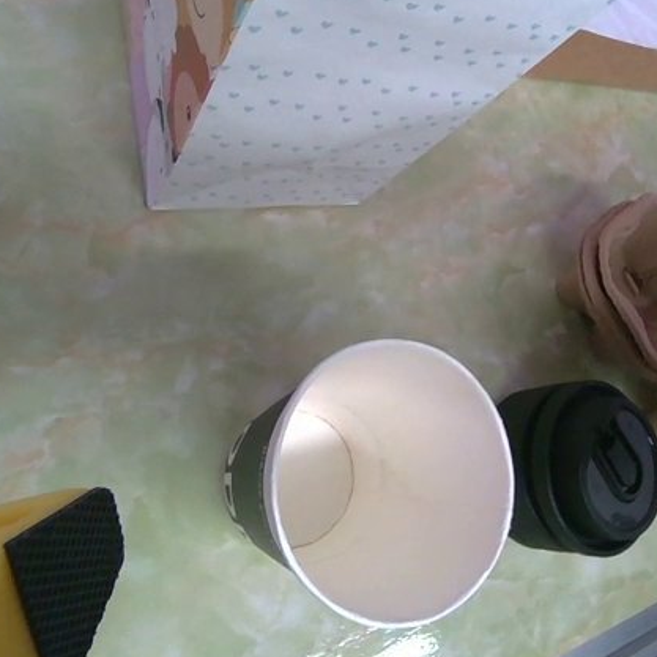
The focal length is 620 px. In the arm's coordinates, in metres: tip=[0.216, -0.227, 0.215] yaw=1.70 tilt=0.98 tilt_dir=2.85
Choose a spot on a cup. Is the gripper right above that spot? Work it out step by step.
Cup: at (588, 457)
Spot straight below the gripper: (165, 501)
Error right in the picture ≈ 0.181 m
Error up in the picture ≈ 0.024 m
Picture right, in the arm's axes = (cos(yaw), sin(yaw)) = (cos(1.70), sin(1.70)) = (-0.129, 0.992)
Picture up, in the arm's axes = (-sin(yaw), cos(yaw)) = (-0.992, -0.129)
Move = error right × picture right + error up × picture up = 0.181 × (-0.129, 0.992) + 0.024 × (-0.992, -0.129) = (-0.047, 0.176) m
Goal = tip + move = (0.216, -0.227) + (-0.047, 0.176) = (0.169, -0.051) m
Distance to move = √((-0.047)² + 0.176²) = 0.182 m
Lined up (within 0.02 m)? 0.182 ≥ 0.02, so no
